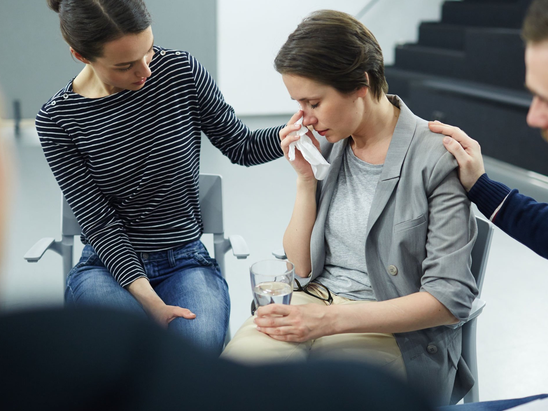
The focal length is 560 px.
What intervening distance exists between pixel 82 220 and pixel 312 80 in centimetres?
83

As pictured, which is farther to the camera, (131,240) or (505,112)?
(505,112)

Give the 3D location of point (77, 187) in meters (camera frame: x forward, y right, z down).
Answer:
(1.71, -0.59, -0.05)

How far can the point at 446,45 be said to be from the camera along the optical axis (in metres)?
6.29

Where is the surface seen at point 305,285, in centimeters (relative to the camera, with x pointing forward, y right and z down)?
(158, 9, 22)

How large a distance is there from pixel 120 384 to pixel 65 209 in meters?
1.70

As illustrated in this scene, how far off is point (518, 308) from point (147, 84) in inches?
80.4

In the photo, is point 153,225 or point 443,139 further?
point 153,225

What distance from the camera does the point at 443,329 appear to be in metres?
1.40

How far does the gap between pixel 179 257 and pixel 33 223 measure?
7.06ft

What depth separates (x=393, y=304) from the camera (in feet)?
4.31

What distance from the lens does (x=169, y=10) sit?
6.00 metres

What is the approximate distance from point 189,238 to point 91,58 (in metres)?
0.62

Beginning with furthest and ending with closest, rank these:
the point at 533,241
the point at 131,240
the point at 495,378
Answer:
the point at 495,378 → the point at 131,240 → the point at 533,241

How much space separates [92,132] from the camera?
168 cm

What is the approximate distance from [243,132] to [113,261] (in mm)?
608

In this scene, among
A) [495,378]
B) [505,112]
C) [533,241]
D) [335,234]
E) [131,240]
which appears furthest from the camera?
[505,112]

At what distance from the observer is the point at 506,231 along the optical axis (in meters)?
1.29

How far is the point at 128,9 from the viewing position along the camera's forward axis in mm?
1497

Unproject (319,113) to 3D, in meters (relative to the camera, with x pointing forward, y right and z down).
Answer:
(1.44, 0.12, -0.24)

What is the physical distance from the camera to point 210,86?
5.96 feet

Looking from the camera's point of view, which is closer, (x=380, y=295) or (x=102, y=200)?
(x=380, y=295)

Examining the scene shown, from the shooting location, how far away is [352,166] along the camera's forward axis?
1547 mm
